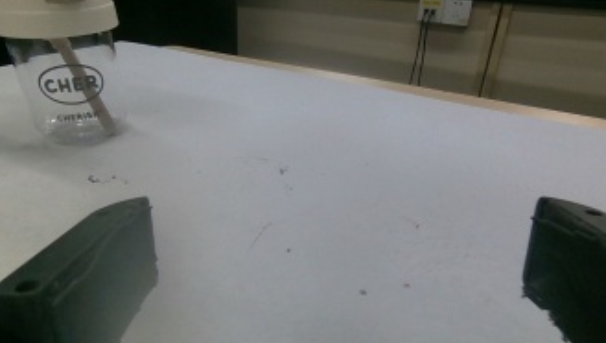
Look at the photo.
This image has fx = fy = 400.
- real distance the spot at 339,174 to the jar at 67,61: 0.21 meters
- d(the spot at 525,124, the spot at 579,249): 0.34 meters
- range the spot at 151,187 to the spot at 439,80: 1.40 meters
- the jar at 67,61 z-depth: 0.29 meters
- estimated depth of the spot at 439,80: 1.49 meters
